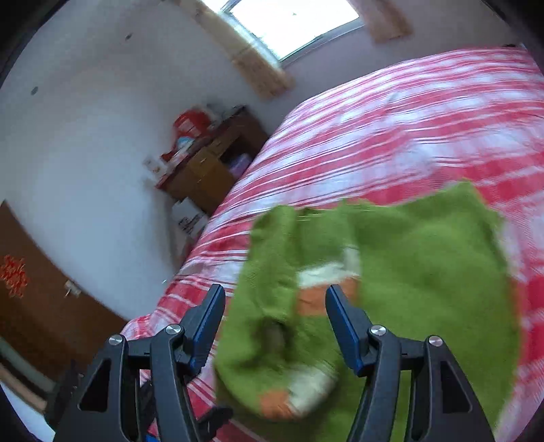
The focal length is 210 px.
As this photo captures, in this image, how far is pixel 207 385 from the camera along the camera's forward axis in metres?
0.203

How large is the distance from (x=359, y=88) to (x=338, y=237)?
2.481 feet

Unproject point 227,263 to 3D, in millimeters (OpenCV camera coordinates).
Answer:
(-79, 51, 357)

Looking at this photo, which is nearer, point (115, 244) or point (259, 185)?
point (259, 185)

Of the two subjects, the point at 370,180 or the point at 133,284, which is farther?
the point at 133,284

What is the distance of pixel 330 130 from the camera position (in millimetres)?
479

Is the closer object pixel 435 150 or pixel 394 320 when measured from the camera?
pixel 394 320

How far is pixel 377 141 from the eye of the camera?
31.0 centimetres

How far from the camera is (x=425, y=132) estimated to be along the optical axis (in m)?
0.238

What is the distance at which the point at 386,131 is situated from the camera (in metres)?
0.314

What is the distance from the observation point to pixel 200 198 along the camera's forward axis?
1666 millimetres

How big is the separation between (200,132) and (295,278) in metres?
2.105

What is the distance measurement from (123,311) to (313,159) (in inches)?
73.20

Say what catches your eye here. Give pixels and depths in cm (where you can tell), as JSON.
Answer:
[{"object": "sweater", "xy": [408, 272], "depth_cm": 15.1}, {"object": "brown door", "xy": [34, 299]}]

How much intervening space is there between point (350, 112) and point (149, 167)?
5.684 feet

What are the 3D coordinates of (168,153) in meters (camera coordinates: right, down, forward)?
(-1.043, -0.811, 1.783)

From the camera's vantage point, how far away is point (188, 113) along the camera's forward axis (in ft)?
5.749

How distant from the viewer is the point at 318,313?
0.175 metres
